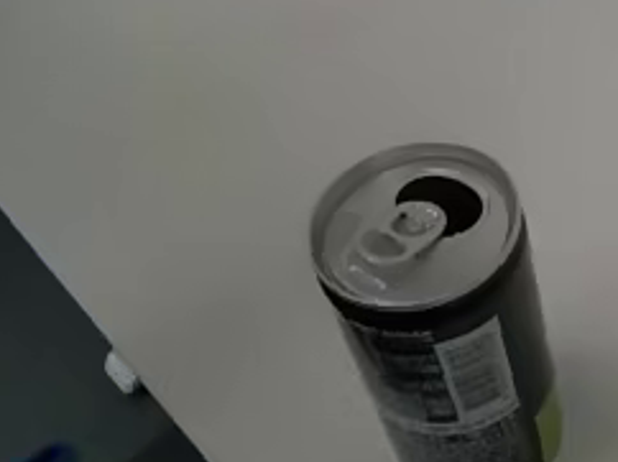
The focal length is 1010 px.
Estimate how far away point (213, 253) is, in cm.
38.7
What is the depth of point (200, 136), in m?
0.438
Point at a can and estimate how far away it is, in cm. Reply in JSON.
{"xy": [435, 325], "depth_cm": 23.1}
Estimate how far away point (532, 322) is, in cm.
25.6
